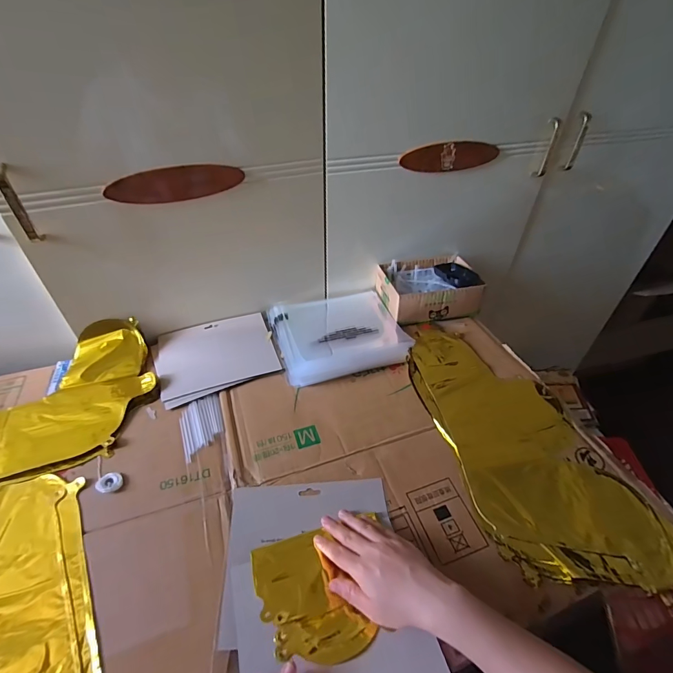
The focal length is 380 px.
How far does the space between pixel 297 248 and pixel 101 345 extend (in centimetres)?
39.1

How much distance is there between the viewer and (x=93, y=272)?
610 millimetres

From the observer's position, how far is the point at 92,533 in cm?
46.0

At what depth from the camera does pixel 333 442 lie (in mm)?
556

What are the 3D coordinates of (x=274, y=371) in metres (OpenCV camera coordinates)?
(-0.109, 0.060, 0.661)

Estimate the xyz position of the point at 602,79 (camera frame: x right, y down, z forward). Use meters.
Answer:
(0.745, -0.720, 1.064)

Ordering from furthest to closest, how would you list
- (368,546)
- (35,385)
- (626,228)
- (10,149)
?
(626,228) → (35,385) → (10,149) → (368,546)

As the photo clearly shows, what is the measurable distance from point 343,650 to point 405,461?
0.746 feet

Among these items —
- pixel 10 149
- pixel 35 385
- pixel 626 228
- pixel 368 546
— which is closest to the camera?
pixel 368 546

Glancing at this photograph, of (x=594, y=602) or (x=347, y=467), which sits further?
(x=594, y=602)

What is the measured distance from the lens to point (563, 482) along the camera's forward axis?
519mm

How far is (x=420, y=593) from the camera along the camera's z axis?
36.4cm

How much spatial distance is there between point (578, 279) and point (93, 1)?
52.18 inches

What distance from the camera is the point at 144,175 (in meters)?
0.544

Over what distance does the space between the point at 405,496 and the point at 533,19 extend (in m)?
0.823

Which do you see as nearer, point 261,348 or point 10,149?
point 10,149

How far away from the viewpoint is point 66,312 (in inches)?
24.85

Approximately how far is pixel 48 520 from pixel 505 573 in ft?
1.820

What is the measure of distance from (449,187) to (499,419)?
0.496m

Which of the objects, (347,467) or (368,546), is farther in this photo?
(347,467)

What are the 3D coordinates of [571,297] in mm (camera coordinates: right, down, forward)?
(759, -126, 1228)

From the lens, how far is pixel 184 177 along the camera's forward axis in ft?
1.860

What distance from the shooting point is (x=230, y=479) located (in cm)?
51.1
